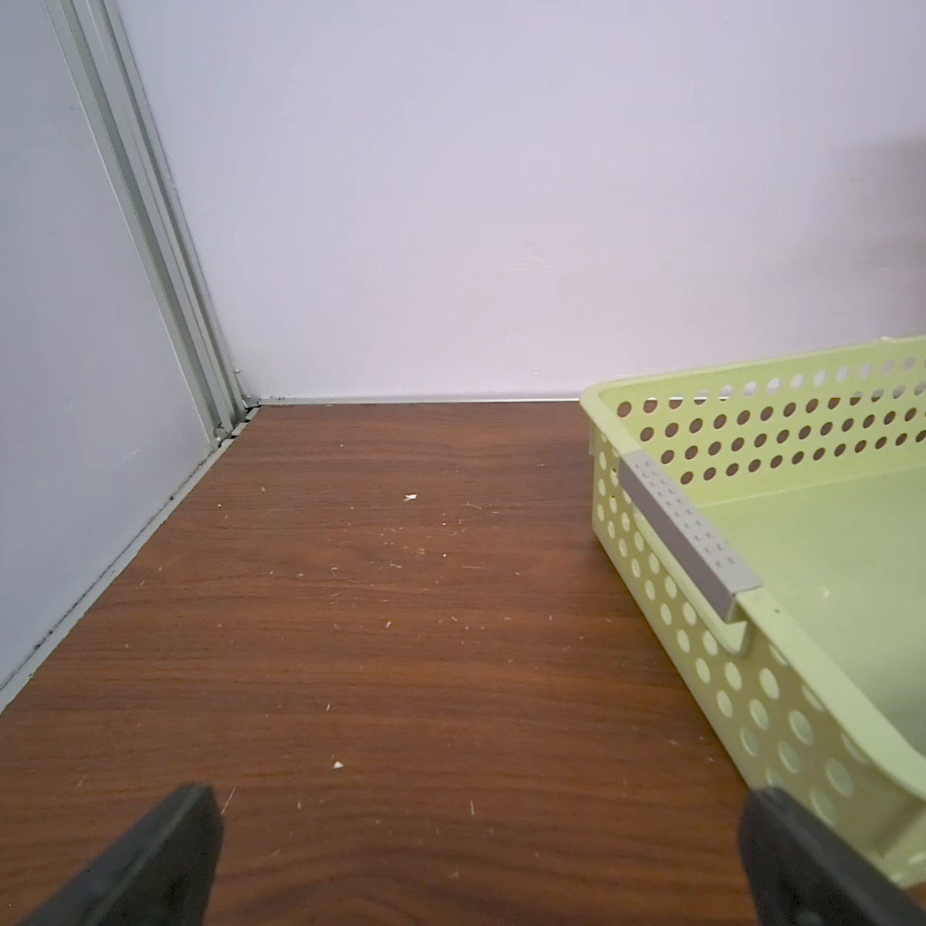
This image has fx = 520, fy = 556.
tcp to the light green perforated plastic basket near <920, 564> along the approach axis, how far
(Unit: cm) 17 centimetres.
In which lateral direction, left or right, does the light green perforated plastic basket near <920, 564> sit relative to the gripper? Right.
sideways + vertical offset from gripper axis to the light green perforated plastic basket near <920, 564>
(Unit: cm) Right: 23 centimetres, down: 7 centimetres.
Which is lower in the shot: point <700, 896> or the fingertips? Point <700, 896>.
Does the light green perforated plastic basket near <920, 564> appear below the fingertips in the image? No.
